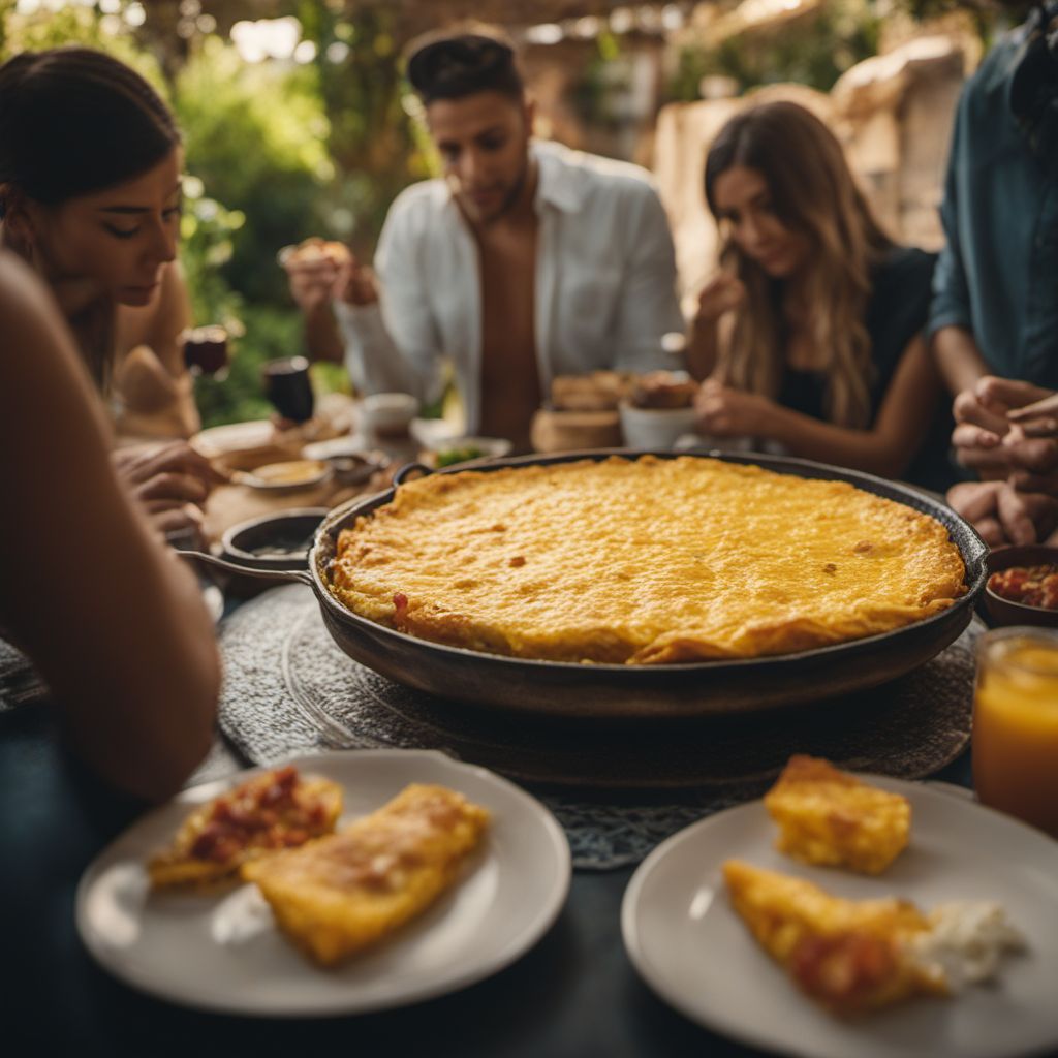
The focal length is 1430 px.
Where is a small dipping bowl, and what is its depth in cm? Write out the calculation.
Location: (270, 546)
Edge pixels: (224, 586), (325, 508)
Apparent span = √((325 - 224)² + (586 - 508)²) = 128 px
True span ≈ 8.3 cm
Depth = focal length · true span / apparent span = 1430 · 8.3 / 128 = 92.7 cm
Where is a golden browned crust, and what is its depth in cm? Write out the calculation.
Location: (644, 562)
Edge pixels: (337, 562), (961, 562)
Apparent span = 961 - 337 = 624 px
True span ≈ 36.5 cm
Depth = focal length · true span / apparent span = 1430 · 36.5 / 624 = 83.6 cm
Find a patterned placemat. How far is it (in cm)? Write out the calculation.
Location: (574, 754)
Edge pixels: (225, 702), (951, 759)
Apparent span = √((951 - 225)² + (759 - 702)²) = 728 px
True span ≈ 37.4 cm
Depth = focal length · true span / apparent span = 1430 · 37.4 / 728 = 73.5 cm
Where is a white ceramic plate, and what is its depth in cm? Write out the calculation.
Location: (271, 966)
Edge pixels: (85, 940), (567, 869)
Apparent span = √((567 - 85)² + (940 - 869)²) = 487 px
True span ≈ 19.9 cm
Depth = focal length · true span / apparent span = 1430 · 19.9 / 487 = 58.4 cm
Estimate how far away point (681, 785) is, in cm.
69.1
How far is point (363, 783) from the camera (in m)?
0.65
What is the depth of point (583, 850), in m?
0.65
